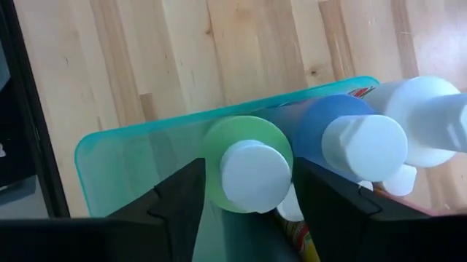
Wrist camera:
<question>If a visual-servo error is the white cap seen at [255, 168]'s pixel position minus the white bottle seen at [420, 101]'s, does the x part of that error point right or left?
A) right B) left</question>
<answer>B) left</answer>
<question>Is it wrong to say that the white bottle seen at [420, 101] sits right of the white cap seen at [255, 168] from the camera's point of view?
A) no B) yes</question>
<answer>A) no</answer>
<question>Trimming the image from the bottom edge upward, which of the white bottle seen at [420, 101] or the white cap seen at [255, 168] stays visible longer?
A) the white cap B) the white bottle</question>
<answer>B) the white bottle</answer>
<question>For the teal tray seen at [127, 156] to come late in a sideways sweep across the picture, which side should the sweep start on, left or right?
A) right B) left</question>
<answer>A) right</answer>
